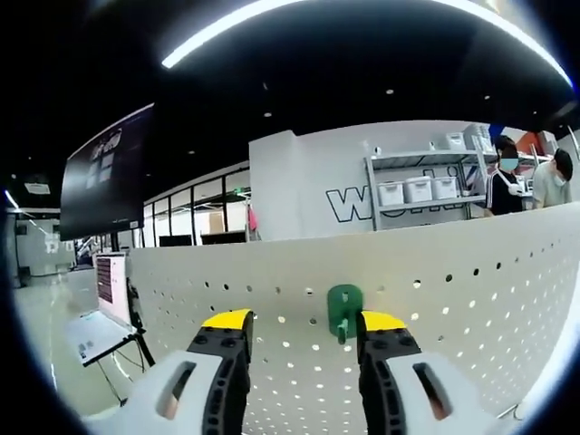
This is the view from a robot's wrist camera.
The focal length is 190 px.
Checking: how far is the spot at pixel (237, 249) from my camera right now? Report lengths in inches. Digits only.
5.9
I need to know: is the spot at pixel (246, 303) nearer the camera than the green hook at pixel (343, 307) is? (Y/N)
N.
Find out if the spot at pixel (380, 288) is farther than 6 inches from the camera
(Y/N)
N.
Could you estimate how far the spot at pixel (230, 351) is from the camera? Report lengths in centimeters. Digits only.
6.2
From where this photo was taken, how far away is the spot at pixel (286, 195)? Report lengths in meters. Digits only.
2.647
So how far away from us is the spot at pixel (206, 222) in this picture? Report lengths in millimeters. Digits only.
3829
